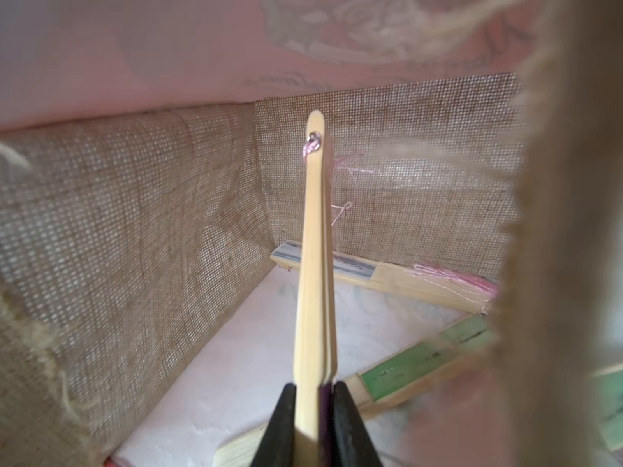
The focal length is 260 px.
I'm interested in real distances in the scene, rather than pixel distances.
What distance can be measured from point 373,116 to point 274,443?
0.880 feet

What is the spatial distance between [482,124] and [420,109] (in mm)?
56

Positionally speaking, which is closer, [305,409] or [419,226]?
[305,409]

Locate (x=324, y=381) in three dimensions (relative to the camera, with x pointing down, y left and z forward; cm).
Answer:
(4.1, -0.4, 7.7)

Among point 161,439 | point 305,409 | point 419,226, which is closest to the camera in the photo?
point 305,409

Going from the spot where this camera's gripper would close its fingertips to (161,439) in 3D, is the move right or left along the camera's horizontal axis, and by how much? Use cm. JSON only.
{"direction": "left", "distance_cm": 12.7}

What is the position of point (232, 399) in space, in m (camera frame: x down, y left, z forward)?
(0.135, 0.069, 0.226)

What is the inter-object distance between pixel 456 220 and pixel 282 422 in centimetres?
26.5

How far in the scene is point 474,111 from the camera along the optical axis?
23.7 cm

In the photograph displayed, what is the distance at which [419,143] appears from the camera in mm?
262

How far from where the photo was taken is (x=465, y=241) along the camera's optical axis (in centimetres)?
27.7

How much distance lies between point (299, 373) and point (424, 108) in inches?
9.95

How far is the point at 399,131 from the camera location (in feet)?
0.870

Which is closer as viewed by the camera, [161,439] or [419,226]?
[161,439]

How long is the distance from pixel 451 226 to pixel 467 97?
11.5cm

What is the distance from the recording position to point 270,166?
321 millimetres

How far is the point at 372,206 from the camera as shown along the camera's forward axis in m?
0.301

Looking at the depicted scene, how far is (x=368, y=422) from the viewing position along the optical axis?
20.2 cm

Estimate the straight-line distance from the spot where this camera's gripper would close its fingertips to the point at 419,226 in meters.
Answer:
0.237

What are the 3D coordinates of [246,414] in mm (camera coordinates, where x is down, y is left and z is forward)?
(142, 54, 217)

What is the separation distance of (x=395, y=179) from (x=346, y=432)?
0.251 m

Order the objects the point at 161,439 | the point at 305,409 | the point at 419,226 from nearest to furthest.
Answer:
the point at 305,409, the point at 161,439, the point at 419,226

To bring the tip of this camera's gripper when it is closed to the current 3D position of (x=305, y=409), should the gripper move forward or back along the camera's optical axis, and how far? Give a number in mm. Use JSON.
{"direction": "back", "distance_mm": 20}

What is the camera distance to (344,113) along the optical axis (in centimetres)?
27.6

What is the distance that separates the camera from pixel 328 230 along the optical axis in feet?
0.341
